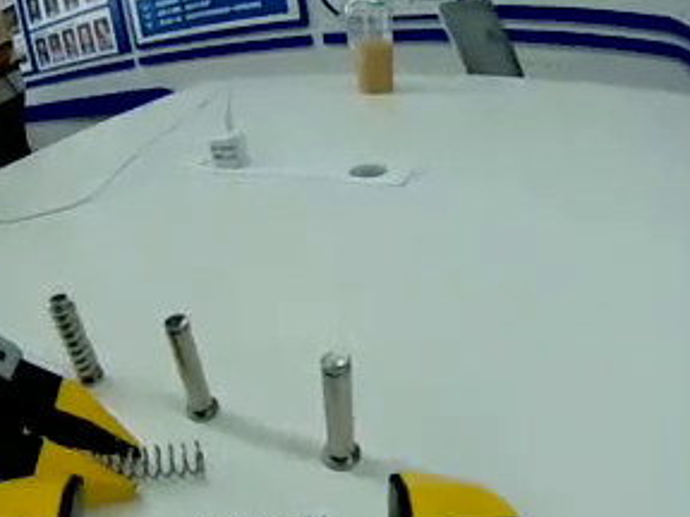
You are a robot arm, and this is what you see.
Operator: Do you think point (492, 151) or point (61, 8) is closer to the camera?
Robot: point (492, 151)
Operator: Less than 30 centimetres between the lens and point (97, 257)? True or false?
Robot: False
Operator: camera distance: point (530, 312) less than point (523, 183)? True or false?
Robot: True
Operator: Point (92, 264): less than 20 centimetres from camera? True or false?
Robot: False
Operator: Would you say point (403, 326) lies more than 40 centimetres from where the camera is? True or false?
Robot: False
